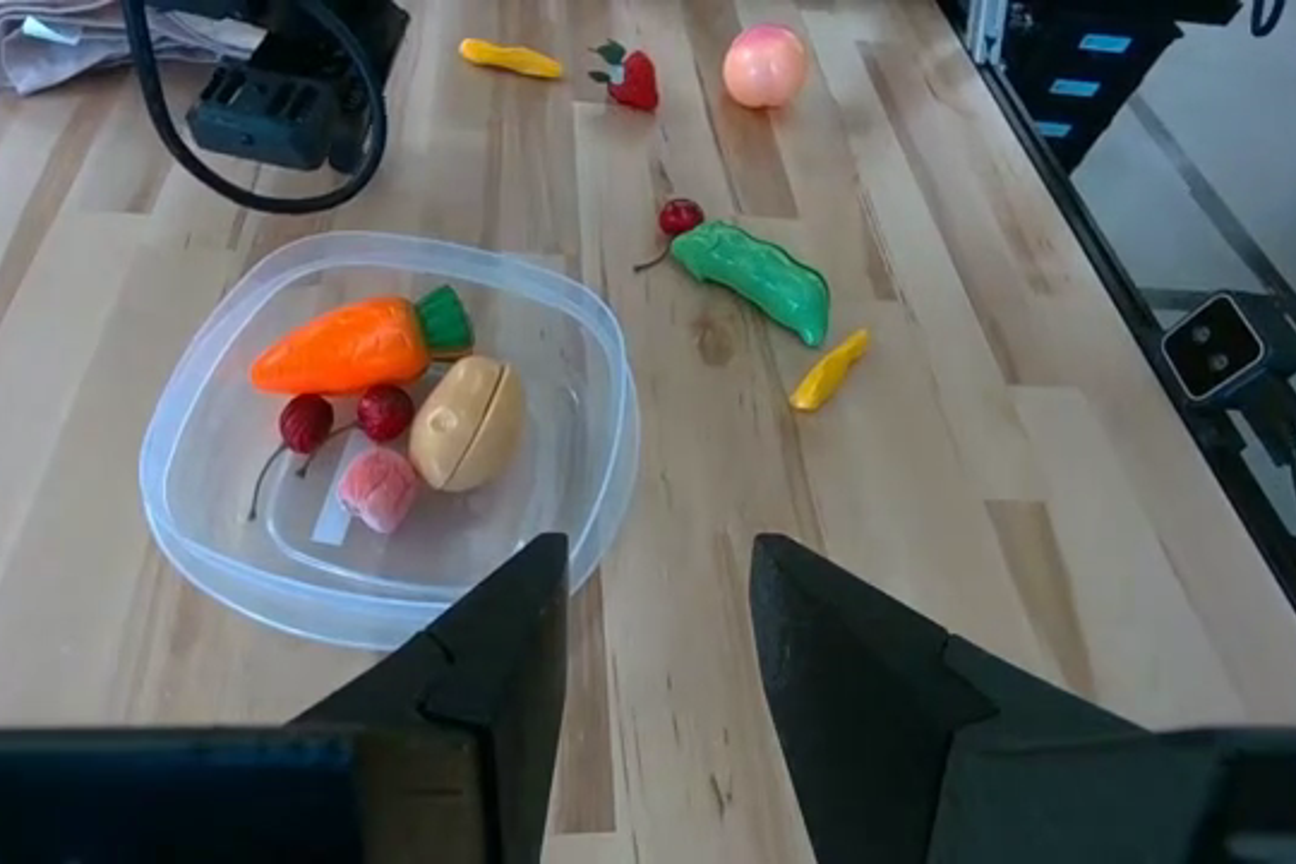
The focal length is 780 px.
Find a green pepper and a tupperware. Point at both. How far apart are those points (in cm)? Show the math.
Green pepper: at (723, 255), depth ≈ 41.3 cm
Tupperware: at (349, 586), depth ≈ 29.5 cm
Difference in the image plane ≈ 22.2 cm
Depth difference = 41.3 - 29.5 = 11.8 cm
Total distance = sqrt(difference in the image plane^2 + depth difference^2) = sqrt(22.2^2 + 11.8^2) = 25.1 cm
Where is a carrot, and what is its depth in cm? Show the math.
Pixel: (370, 344)
Opposite edges: (251, 367), (468, 325)
Size in pixels = sqrt((468 - 251)^2 + (367 - 325)^2) = 221 px
Physical size ≈ 9.0 cm
Depth = focal length * physical size / size in pixels = 780 * 9.0 / 221 = 31.8 cm
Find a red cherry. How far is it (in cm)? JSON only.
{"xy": [387, 409], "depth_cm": 31.6}
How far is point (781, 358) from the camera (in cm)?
40.2
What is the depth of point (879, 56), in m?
0.600
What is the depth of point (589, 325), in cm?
39.2
